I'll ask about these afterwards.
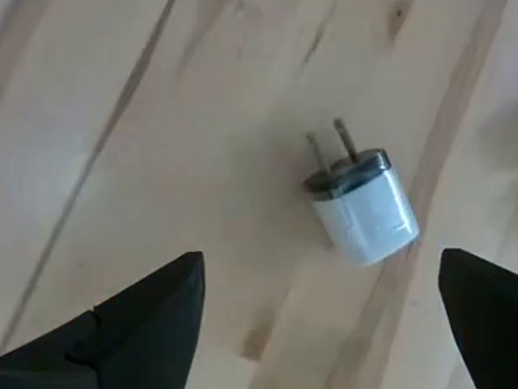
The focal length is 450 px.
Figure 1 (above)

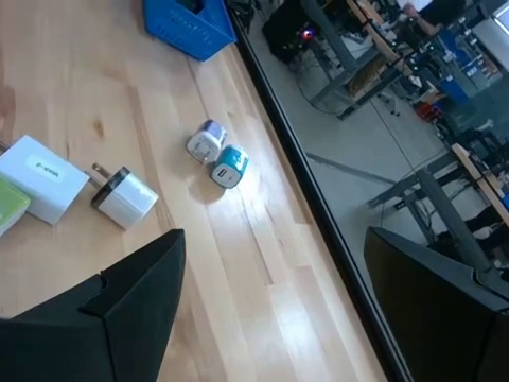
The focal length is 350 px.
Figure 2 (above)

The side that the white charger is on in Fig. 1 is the right.
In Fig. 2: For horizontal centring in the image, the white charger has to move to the right.
